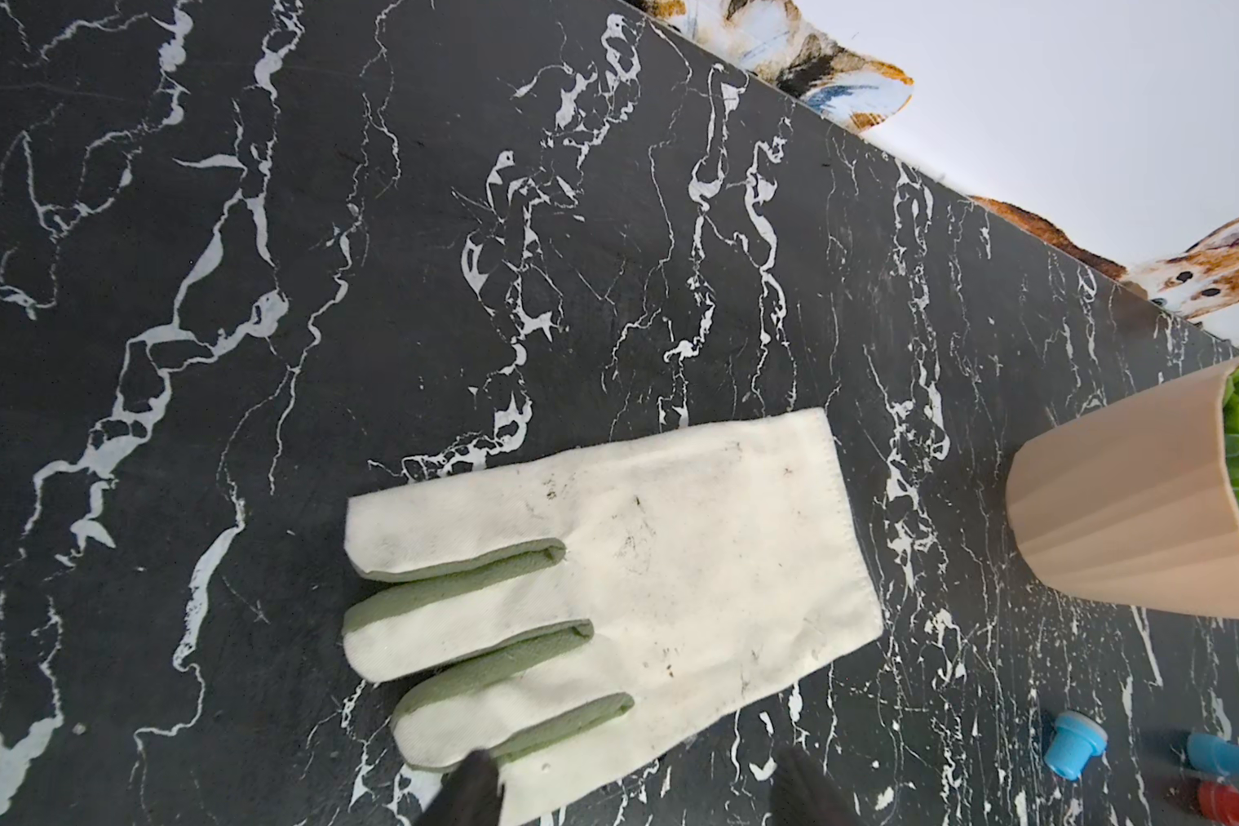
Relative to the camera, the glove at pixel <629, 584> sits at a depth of 25 cm.
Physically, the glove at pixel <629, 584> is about 25 cm in length.
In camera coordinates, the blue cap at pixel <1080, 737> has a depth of 34 cm.
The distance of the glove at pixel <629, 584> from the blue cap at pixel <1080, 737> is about 32 cm.
